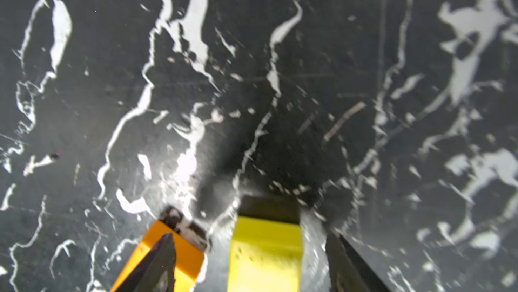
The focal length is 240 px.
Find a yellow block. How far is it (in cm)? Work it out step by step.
Location: (266, 249)
Edges: (229, 267), (300, 272)
Apparent span = sqrt((300 - 229)^2 + (272 - 267)^2) = 71 px
True span ≈ 2.7 cm
Depth = focal length * true span / apparent span = 240 * 2.7 / 71 = 9.1 cm
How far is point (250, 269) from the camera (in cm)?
9.0
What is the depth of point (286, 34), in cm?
9.0
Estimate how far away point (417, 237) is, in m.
0.099
